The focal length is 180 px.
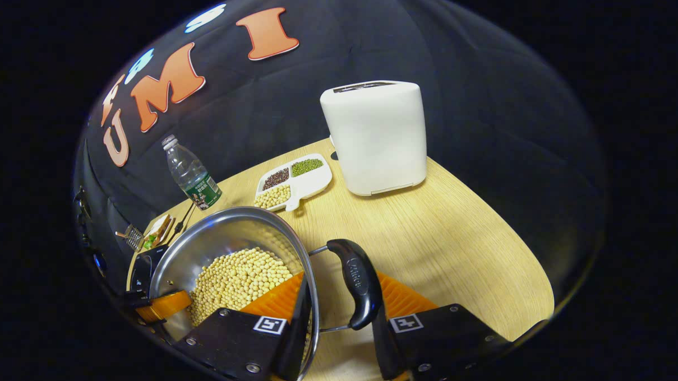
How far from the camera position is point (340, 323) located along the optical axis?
113 mm

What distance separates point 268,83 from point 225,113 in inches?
6.47

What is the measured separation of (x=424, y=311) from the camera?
0.06m

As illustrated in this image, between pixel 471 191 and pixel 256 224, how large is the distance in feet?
0.89

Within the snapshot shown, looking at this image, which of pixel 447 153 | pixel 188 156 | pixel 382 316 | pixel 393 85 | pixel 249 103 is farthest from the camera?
pixel 447 153

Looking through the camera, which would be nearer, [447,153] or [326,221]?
[326,221]

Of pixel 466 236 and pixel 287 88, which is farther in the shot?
pixel 287 88

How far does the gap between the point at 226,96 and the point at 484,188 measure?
886 mm

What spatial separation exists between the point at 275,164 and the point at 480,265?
46.6 centimetres

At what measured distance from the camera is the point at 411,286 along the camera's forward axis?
4.99 inches

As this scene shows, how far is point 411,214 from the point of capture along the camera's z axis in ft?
0.63

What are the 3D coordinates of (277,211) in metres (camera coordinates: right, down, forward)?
(-0.096, 0.037, 0.269)

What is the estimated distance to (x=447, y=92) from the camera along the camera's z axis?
42.2 centimetres

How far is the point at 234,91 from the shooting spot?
379mm

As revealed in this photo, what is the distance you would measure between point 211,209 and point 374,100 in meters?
0.31

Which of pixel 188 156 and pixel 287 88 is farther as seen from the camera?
pixel 287 88

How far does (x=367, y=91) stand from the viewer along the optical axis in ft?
0.48

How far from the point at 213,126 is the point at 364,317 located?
0.61 m

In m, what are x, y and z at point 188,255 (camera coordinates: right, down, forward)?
(-0.224, 0.108, 0.178)

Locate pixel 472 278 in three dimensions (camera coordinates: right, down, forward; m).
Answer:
(0.121, 0.088, 0.107)

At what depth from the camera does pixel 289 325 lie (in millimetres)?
63

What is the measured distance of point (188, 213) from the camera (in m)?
0.38

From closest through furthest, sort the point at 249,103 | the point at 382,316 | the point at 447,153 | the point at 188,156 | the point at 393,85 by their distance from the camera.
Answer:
the point at 382,316
the point at 393,85
the point at 188,156
the point at 249,103
the point at 447,153
